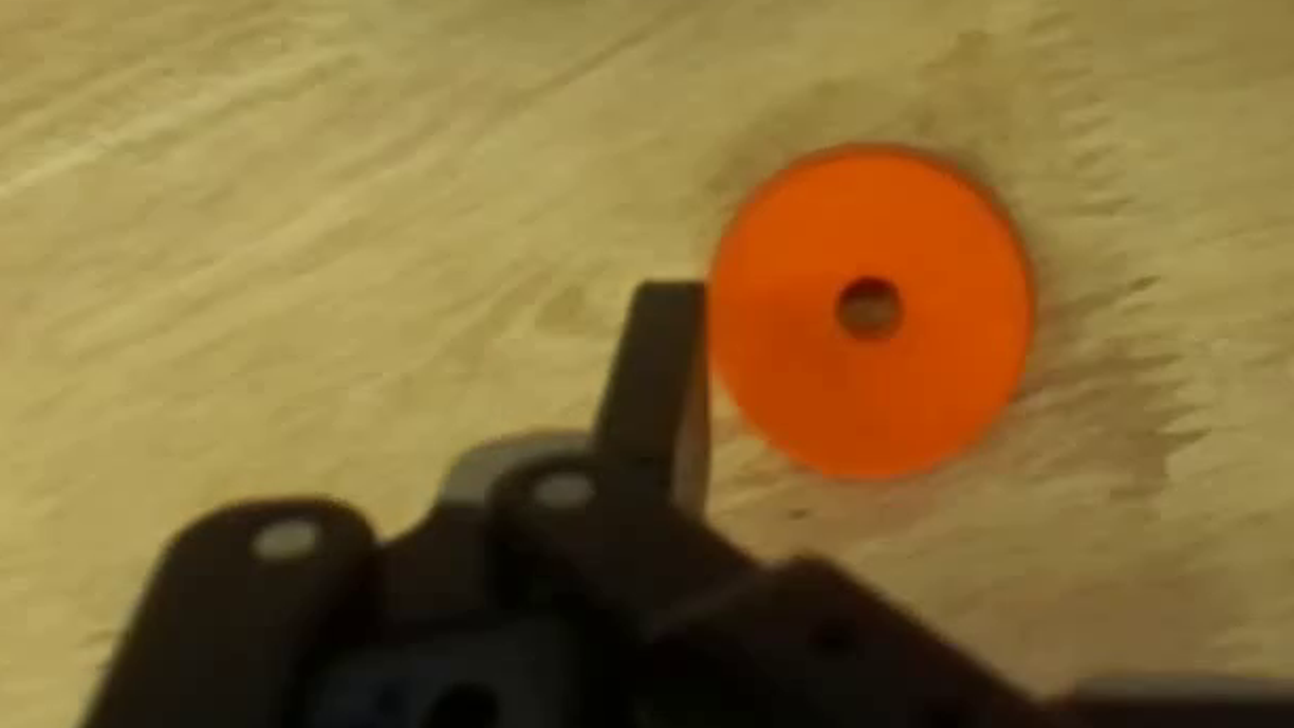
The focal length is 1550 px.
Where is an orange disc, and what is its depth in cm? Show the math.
Position in the image: (874, 324)
Opposite edges: (871, 147), (871, 477)
Apparent size = 477 - 147 = 330 px
Physical size ≈ 3.8 cm
Distance = focal length * physical size / apparent size = 1550 * 3.8 / 330 = 17.8 cm
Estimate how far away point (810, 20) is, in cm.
17.8
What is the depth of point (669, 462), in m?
0.125
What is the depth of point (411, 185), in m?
0.181
